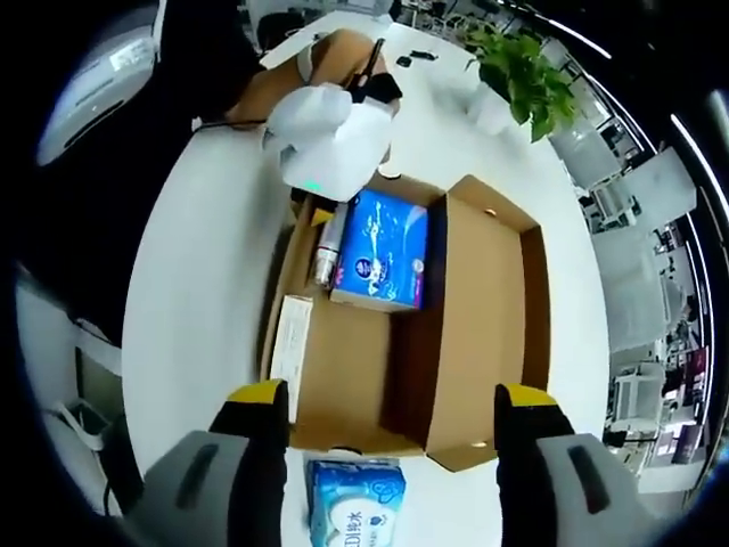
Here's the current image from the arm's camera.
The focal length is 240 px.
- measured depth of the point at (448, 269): 9.6 inches
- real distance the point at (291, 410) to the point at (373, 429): 4.5 inches
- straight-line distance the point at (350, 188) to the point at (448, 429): 9.1 inches
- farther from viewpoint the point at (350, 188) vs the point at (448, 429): the point at (448, 429)
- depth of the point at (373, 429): 9.6 inches
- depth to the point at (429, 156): 16.7 inches
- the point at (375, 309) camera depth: 11.5 inches
